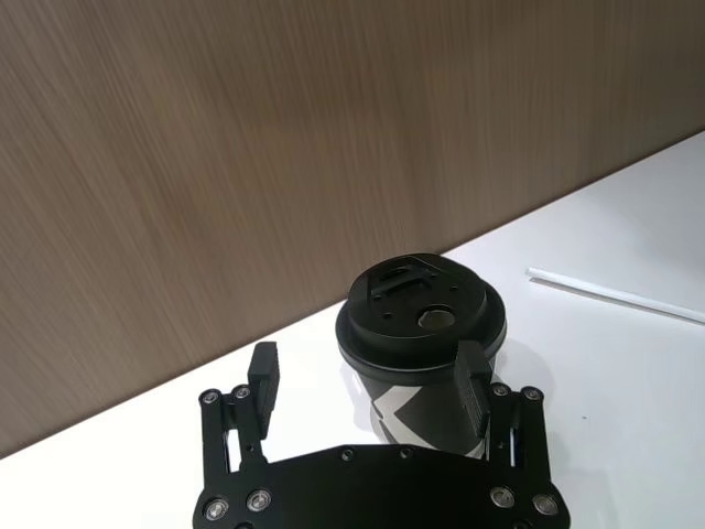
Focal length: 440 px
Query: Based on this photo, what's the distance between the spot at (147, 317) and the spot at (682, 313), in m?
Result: approx. 0.40 meters
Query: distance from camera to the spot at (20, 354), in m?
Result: approx. 0.32 meters
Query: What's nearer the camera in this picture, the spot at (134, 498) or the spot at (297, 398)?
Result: the spot at (134, 498)
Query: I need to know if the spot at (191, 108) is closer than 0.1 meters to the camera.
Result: no
